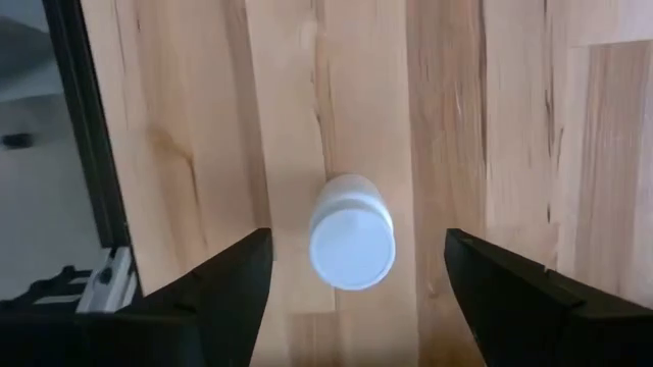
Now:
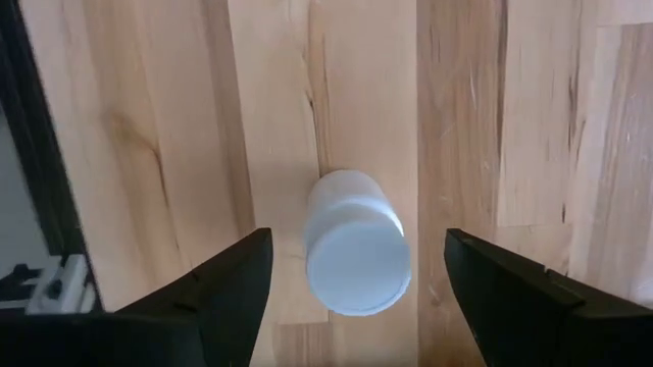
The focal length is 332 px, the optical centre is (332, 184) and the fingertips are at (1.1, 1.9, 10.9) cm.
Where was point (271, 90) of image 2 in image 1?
[285, 108]
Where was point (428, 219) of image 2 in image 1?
[422, 219]
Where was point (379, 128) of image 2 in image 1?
[376, 139]
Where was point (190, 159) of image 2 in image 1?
[217, 166]
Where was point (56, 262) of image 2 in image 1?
[107, 254]
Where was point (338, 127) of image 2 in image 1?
[341, 138]
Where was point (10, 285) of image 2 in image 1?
[59, 283]
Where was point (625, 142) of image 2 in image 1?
[603, 149]
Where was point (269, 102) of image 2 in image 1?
[284, 118]
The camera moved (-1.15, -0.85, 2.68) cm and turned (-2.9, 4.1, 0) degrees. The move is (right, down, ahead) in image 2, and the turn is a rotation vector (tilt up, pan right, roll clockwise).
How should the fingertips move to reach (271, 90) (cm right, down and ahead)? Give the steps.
In image 1: (285, 108)
Lens distortion: small
Corrected for the turn = (285, 108) rotated by (2.9, -4.1, 0) degrees = (260, 89)
Disparity in x = 260 - 271 = -11 px
Pixels from centre = 260 - 332 = -72 px
Depth = (focal length * move right - pixels from centre * move ahead) / disparity = (332 * (-1.15) - (-72) * 2.68) / (-11) = (-381.8 - (-192.96)) / (-11) = -188.84 / (-11) = 17.2 cm
Right of the camera = (x - centre x) * depth / focal length = (271 - 332) * 17.2 / 332 = -3.2 cm
Down from the camera = (y - centre y) * depth / focal length = (90 - 184) * 17.2 / 332 = -4.9 cm
From the fingertips = (right, down, depth) - fingertips = (-3.2, -4.9, 17.2) - (1.1, 1.9, 10.9) = (-4.3, -6.8, 6.3) cm
Between the fingers? no
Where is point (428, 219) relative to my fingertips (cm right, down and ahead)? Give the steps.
In image 1: (422, 219)
Lens distortion: small
Corrected for the turn = (422, 219) rotated by (2.9, -4.1, 0) degrees = (397, 202)
Disparity in x = 397 - 428 = -31 px
Pixels from centre = 397 - 332 = 65 px
Depth = (focal length * move right - pixels from centre * move ahead) / disparity = (332 * (-1.15) - 65 * 2.68) / (-31) = (-381.8 - 174.2) / (-31) = -556 / (-31) = 17.9 cm
Right of the camera = (x - centre x) * depth / focal length = (428 - 332) * 17.9 / 332 = 5.2 cm
Down from the camera = (y - centre y) * depth / focal length = (219 - 184) * 17.9 / 332 = 1.9 cm
From the fingertips = (right, down, depth) - fingertips = (5.2, 1.9, 17.9) - (1.1, 1.9, 10.9) = (4.1, 0.0, 7.0) cm
Between the fingers? no
